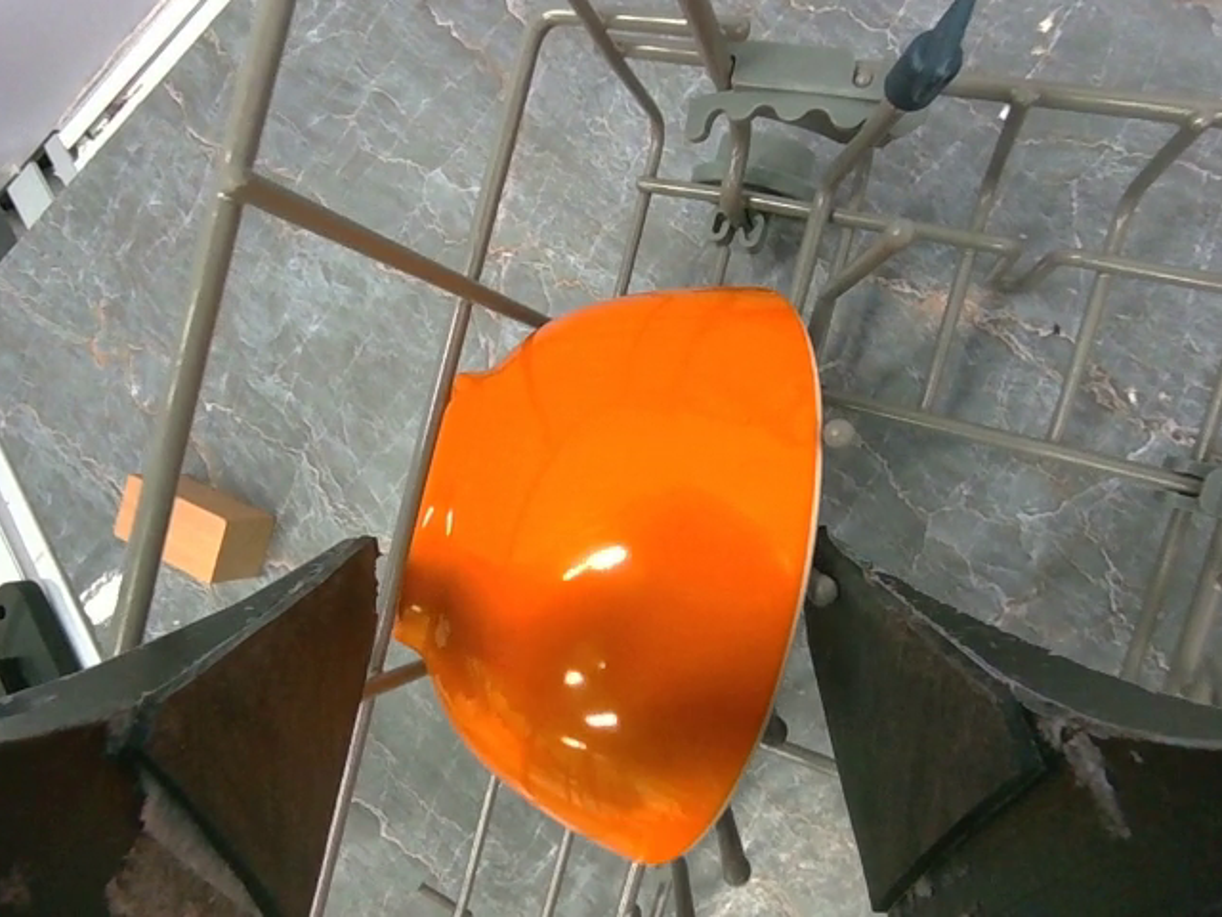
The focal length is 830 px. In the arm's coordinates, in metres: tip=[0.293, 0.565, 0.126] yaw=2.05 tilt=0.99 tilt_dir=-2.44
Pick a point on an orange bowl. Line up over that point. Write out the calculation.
Orange bowl: pixel (610, 564)
Where the gripper would land: (588, 553)
Error right in the picture ≈ 0.010 m
Error up in the picture ≈ -0.001 m
Picture right, in the arm's axes = (cos(yaw), sin(yaw)) = (cos(2.05), sin(2.05)) = (-0.461, 0.887)
Picture up, in the arm's axes = (-sin(yaw), cos(yaw)) = (-0.887, -0.461)
Move = error right × picture right + error up × picture up = 0.010 × (-0.461, 0.887) + (-0.001) × (-0.887, -0.461) = (-0.004, 0.009) m
New position = tip + move = (0.293, 0.565) + (-0.004, 0.009) = (0.289, 0.574) m
Length of the move = √((-0.004)² + 0.009²) = 0.010 m
Lined up to begin with (within 0.02 m)? 0.010 < 0.02, so yes
